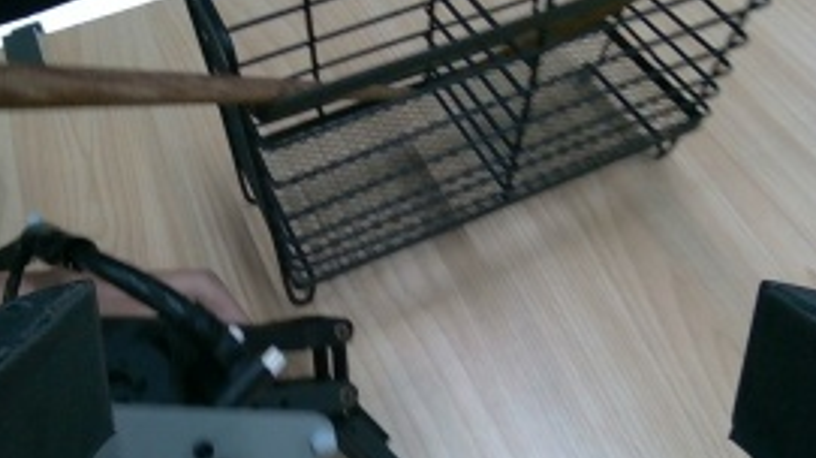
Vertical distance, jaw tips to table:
15.9 cm
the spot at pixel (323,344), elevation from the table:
5.4 cm
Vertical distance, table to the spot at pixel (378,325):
0.0 cm
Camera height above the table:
25.8 cm
